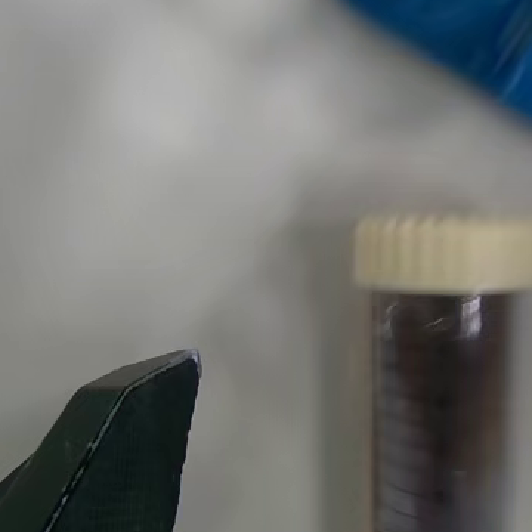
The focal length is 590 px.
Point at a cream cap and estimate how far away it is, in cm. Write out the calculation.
Position in the image: (455, 254)
Edges: (449, 216), (449, 294)
Size in pixels = 294 - 216 = 78 px
Physical size: about 1.5 cm
Distance = focal length * physical size / size in pixels = 590 * 1.5 / 78 = 11.3 cm
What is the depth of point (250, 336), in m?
0.133
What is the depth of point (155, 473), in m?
0.080
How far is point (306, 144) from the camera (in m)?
0.126
